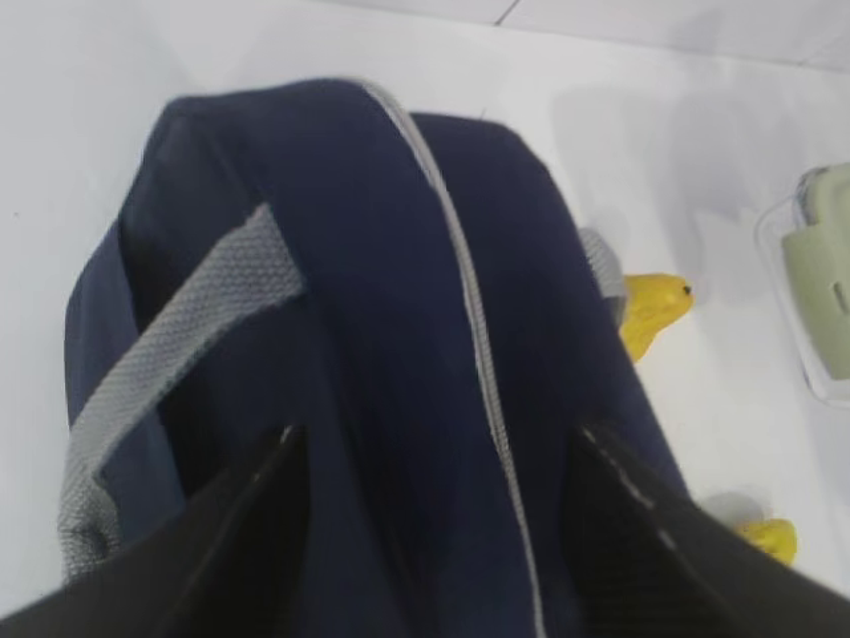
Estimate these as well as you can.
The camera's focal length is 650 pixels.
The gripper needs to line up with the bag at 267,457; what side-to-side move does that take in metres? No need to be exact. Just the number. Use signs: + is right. -0.03
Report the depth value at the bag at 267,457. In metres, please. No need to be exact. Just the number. 0.10
